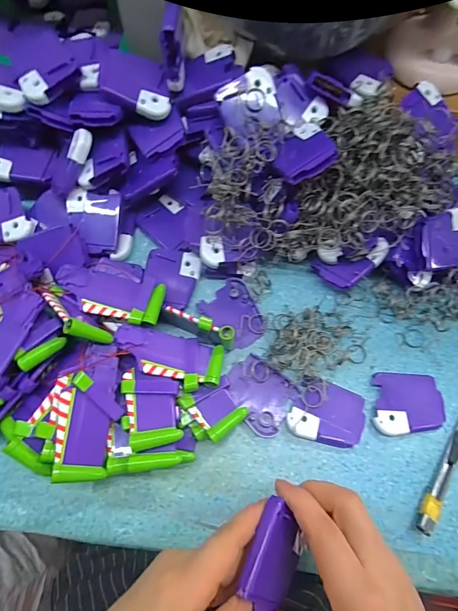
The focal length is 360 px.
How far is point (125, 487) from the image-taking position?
287mm

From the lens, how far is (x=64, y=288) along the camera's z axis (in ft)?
0.99

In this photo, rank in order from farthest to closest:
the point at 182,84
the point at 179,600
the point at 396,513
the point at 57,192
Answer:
the point at 57,192, the point at 182,84, the point at 396,513, the point at 179,600

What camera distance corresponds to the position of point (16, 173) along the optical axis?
341mm

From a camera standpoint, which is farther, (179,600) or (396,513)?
(396,513)

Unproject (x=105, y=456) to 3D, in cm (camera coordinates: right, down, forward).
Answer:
(-9.2, 11.3, 26.9)

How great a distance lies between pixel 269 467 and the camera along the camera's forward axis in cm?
29.6

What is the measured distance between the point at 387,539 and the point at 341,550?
0.11m

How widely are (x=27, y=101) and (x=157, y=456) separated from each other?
1.038ft

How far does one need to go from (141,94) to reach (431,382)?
359 millimetres

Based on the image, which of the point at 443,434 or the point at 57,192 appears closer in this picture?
the point at 443,434

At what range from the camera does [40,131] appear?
0.34 metres

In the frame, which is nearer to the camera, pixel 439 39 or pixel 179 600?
pixel 179 600

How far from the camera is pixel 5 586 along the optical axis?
1.852 ft

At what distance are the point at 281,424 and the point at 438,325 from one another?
6.91 inches

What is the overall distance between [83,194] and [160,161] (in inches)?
3.09

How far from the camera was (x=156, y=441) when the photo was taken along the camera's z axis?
26.3cm

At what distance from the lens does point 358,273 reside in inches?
12.89

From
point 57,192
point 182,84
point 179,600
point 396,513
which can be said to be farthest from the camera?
point 57,192

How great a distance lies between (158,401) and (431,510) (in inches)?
8.96

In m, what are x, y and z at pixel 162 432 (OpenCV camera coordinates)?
(-0.049, 0.094, 0.264)

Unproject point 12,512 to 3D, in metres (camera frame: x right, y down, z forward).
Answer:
(-0.168, 0.160, 0.277)

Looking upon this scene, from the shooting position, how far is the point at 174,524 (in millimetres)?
278
